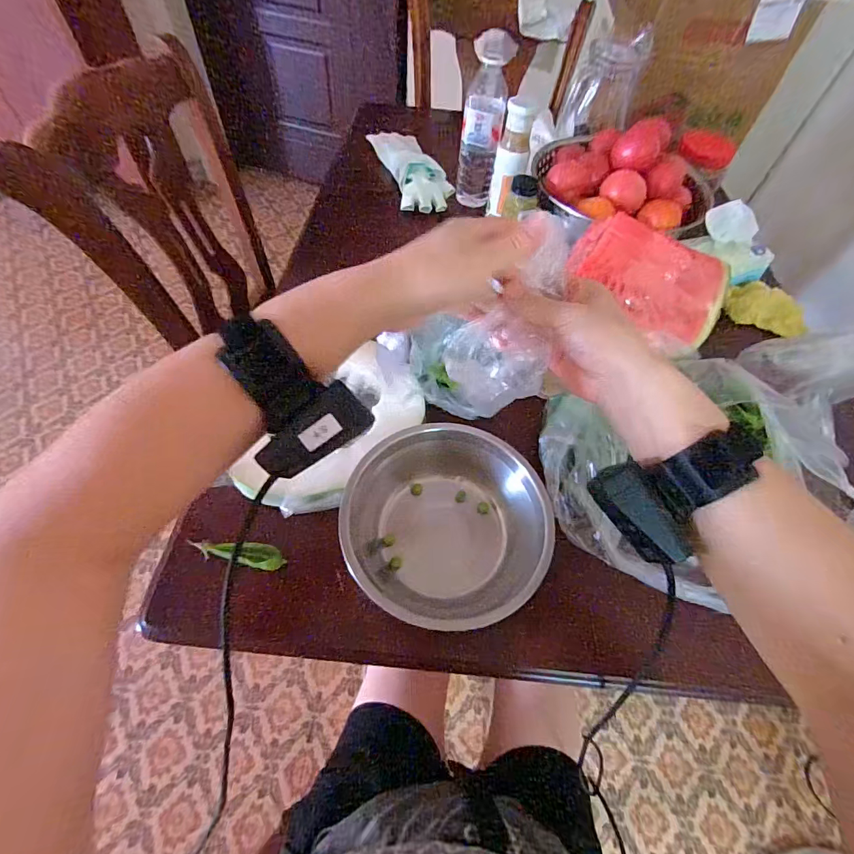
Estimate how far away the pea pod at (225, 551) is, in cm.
40.1
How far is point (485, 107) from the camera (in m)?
0.651
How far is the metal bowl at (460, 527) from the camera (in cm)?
41.6
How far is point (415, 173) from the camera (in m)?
0.781
